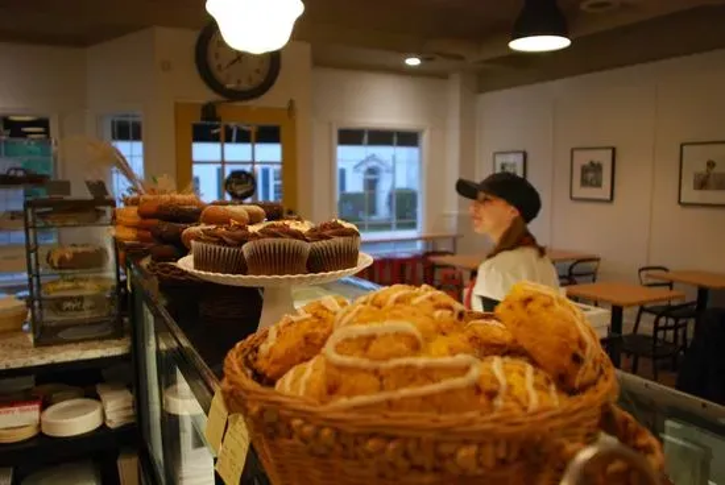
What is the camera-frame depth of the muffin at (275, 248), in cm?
117.2
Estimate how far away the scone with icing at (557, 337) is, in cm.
53.6
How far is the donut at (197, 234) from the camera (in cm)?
160.5
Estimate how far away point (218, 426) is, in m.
0.804
